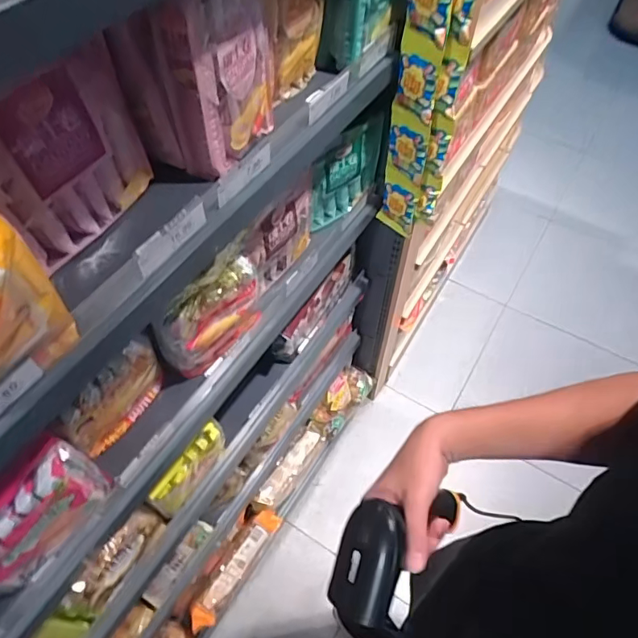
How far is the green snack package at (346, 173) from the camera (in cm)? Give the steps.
Edges: (382, 113), (312, 233)
Physical span ~ 25.9 cm
Span in the image = sqrt((382 - 312)**2 + (233 - 113)**2) = 139 px
Focal length ~ 490 px
Distance = focal length * physical span / span in the image = 490 * 25.9 / 139 = 91.3 cm
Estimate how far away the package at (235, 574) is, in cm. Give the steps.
Edges: (272, 510), (190, 632)
Physical span ~ 37.3 cm
Span in the image = sqrt((272 - 190)**2 + (632 - 510)**2) = 147 px
Distance = focal length * physical span / span in the image = 490 * 37.3 / 147 = 124.3 cm
